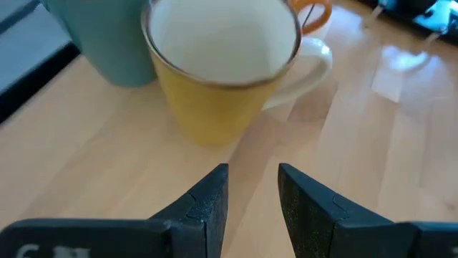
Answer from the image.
How would the gripper need to translate, in its own coordinates, for its tips to touch the mug at pixel column 99, row 21?
Options: left 101 mm; down 72 mm; forward 76 mm | right 101 mm; down 72 mm; forward 76 mm | left 101 mm; up 72 mm; forward 76 mm | right 101 mm; up 72 mm; forward 76 mm
Answer: left 101 mm; up 72 mm; forward 76 mm
